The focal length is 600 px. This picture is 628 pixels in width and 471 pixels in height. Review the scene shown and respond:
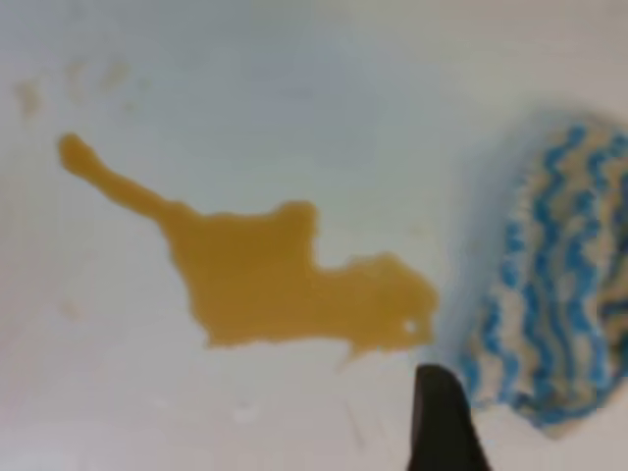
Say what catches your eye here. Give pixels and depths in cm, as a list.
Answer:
- rag (559,303): 22.1 cm

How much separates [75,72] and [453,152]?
0.18m

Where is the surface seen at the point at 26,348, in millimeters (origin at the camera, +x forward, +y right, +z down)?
(268, -123, 43)

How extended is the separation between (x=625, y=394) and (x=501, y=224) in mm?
76

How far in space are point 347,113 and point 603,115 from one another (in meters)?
0.10

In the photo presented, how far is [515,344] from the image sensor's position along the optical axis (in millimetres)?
224

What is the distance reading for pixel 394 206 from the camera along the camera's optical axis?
0.799 ft

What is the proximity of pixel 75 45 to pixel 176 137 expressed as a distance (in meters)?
0.07

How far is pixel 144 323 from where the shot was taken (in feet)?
0.85

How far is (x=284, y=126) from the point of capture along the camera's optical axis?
0.26 meters

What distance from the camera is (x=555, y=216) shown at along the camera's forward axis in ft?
0.74

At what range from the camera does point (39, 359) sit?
266 mm

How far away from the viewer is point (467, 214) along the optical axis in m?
0.24

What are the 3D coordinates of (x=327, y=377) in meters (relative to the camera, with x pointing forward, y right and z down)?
(0.241, 0.010, 0.050)

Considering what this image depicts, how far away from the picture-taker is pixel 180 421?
0.823ft
